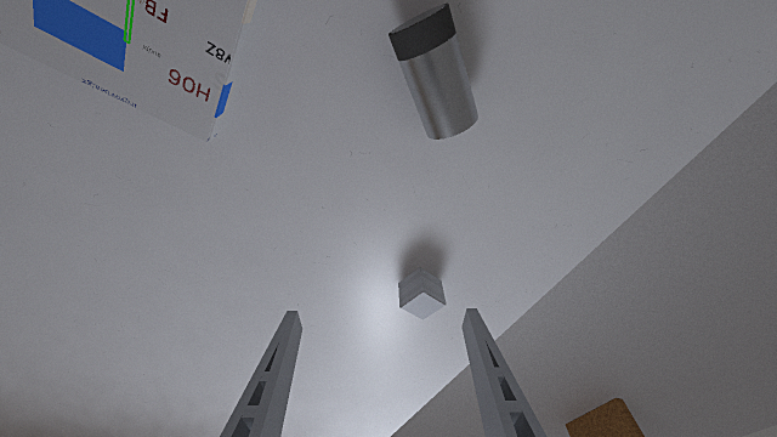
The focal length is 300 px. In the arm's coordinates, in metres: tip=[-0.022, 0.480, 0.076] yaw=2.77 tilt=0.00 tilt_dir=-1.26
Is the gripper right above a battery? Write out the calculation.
Battery: at (436, 72)
Going straight down, the gripper lands at: (382, 167)
Offset right in the image ~ 0.028 m
Offset up in the image ~ 0.071 m
Image right, in the arm's axes = (cos(yaw), sin(yaw)) = (cos(2.77), sin(2.77)) = (-0.932, 0.363)
Image up, in the arm's axes = (-sin(yaw), cos(yaw)) = (-0.363, -0.932)
Move = offset right * image right + offset up * image up = 0.028 * (-0.932, 0.363) + 0.071 * (-0.363, -0.932) = (-0.052, -0.056) m
Goal = tip + move = (-0.022, 0.480) + (-0.052, -0.056) = (-0.074, 0.424) m
Distance to move = sqrt((-0.052)**2 + (-0.056)**2) = 0.076 m
Lined up (within 0.02 m)? 0.076 >= 0.02, so no
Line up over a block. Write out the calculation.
Block: at (421, 294)
Going straight down, the gripper lands at: (382, 167)
Offset right in the image ~ 0.034 m
Offset up in the image ~ -0.108 m
Image right, in the arm's axes = (cos(yaw), sin(yaw)) = (cos(2.77), sin(2.77)) = (-0.932, 0.363)
Image up, in the arm's axes = (-sin(yaw), cos(yaw)) = (-0.363, -0.932)
Move = offset right * image right + offset up * image up = 0.034 * (-0.932, 0.363) + (-0.108) * (-0.363, -0.932) = (0.008, 0.113) m
Goal = tip + move = (-0.022, 0.480) + (0.008, 0.113) = (-0.014, 0.593) m
Distance to move = sqrt(0.008**2 + 0.113**2) = 0.113 m
Lined up before the move (within 0.02 m)? 0.113 >= 0.02, so no
